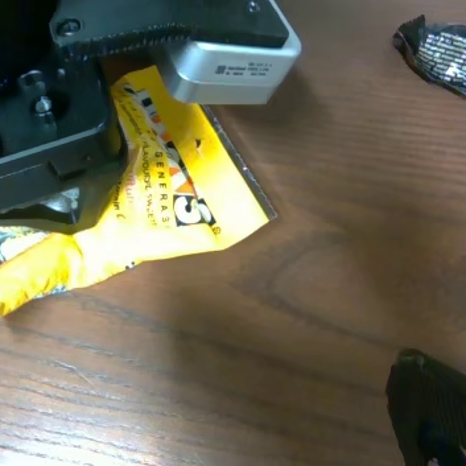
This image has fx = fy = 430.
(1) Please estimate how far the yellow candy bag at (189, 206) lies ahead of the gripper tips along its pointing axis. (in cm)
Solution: 10.6 centimeters
